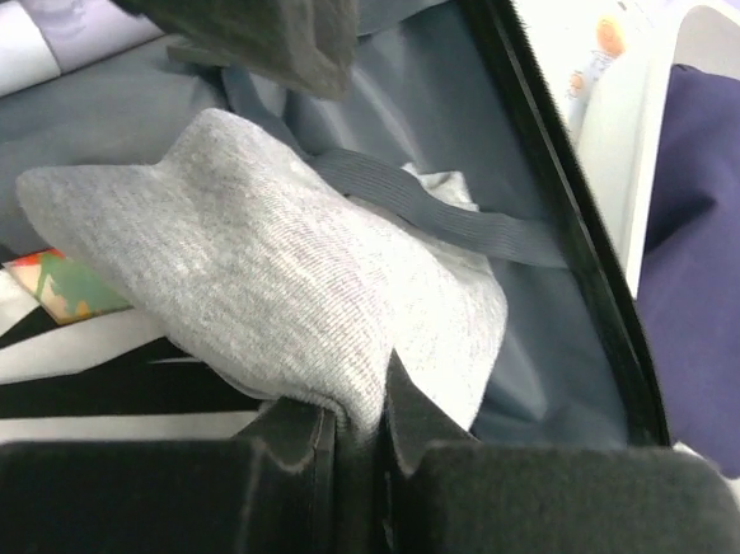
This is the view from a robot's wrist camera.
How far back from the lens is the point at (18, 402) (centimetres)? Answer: 17.1 centimetres
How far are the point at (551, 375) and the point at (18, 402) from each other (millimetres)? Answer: 239 millimetres
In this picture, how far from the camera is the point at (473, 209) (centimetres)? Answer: 24.2 centimetres
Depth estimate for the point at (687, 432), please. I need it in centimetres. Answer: 35.6 centimetres
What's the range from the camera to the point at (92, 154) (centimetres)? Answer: 20.7 centimetres
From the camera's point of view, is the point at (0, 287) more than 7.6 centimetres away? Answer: Yes
